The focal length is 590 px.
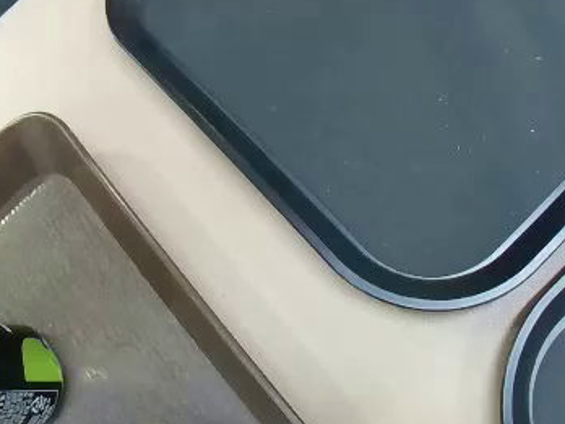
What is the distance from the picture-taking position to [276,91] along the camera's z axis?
268mm

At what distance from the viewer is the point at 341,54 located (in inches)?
10.55

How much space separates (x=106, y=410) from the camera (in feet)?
0.796

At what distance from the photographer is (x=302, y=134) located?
261 mm

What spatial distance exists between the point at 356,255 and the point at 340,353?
1.62 inches

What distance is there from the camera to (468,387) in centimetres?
22.6

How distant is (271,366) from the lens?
24.2 centimetres

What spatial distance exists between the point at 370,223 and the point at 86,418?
0.153 meters

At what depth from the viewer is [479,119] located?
251 millimetres

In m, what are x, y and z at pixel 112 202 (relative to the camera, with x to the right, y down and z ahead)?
(-0.077, -0.005, 0.262)

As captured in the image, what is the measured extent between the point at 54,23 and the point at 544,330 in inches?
11.47

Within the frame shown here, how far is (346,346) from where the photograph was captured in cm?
23.7

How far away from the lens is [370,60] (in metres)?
0.265

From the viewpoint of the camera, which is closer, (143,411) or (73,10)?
(143,411)

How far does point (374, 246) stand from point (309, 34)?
0.347ft

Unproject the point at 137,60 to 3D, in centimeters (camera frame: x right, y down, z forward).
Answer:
(-7.1, -7.6, 28.0)

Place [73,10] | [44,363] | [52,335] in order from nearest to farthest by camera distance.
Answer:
[44,363], [52,335], [73,10]

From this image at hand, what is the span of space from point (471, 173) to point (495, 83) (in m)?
0.046

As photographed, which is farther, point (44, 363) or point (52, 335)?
point (52, 335)

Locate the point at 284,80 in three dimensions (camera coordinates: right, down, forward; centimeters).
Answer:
(0.1, -6.1, 26.9)

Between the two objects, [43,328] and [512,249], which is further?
[43,328]

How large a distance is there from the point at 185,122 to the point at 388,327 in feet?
0.430

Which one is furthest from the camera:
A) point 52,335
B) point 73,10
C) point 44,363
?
point 73,10
